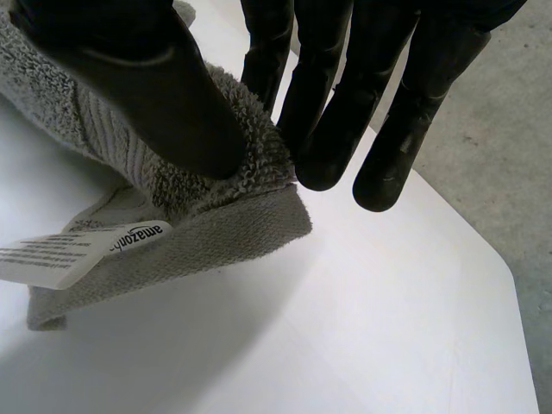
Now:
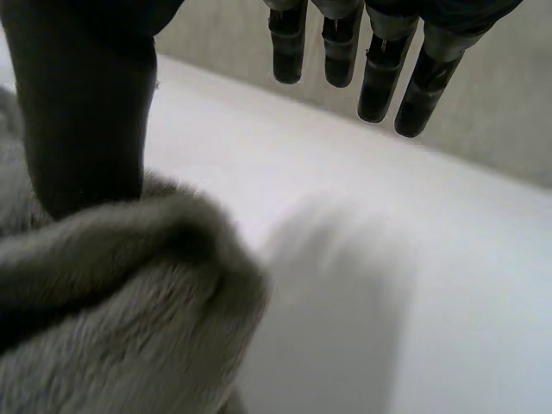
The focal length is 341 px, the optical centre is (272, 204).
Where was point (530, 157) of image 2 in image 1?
[423, 152]
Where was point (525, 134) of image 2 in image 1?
[426, 134]
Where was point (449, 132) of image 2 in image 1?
[381, 113]
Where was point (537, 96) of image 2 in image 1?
[443, 111]
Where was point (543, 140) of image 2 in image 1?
[435, 143]
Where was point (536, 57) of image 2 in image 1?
[453, 83]
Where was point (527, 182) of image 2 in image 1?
[414, 168]
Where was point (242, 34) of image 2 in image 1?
out of view
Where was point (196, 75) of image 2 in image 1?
out of view
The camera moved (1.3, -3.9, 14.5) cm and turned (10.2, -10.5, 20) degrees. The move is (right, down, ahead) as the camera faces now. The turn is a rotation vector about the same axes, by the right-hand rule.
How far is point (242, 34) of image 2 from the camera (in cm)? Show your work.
Match in image 1: out of view, so can't triangulate
Depth ≈ 63.9 cm
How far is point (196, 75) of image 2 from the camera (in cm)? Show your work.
Match in image 1: out of view, so can't triangulate
Depth ≈ 63.9 cm
